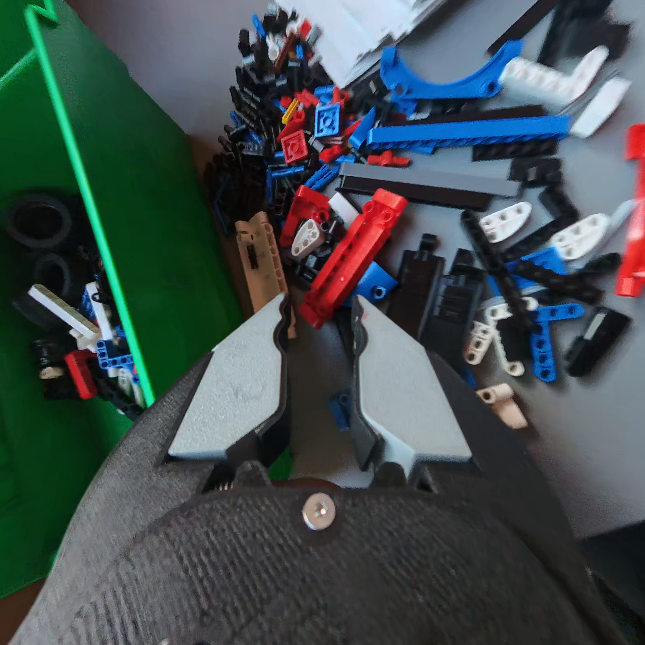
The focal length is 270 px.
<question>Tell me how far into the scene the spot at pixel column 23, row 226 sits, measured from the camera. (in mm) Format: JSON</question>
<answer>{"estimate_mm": 211}</answer>
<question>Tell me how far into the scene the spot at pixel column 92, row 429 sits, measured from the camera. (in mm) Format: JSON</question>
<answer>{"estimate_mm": 240}</answer>
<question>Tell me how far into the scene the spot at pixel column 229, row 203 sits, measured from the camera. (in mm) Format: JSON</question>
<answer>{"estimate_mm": 195}</answer>
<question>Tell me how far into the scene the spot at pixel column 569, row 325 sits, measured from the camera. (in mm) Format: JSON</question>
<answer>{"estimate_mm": 147}</answer>
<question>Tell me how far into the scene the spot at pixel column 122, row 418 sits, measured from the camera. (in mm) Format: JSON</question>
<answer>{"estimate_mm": 235}</answer>
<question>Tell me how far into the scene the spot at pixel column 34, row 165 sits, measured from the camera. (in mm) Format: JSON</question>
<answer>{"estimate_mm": 197}</answer>
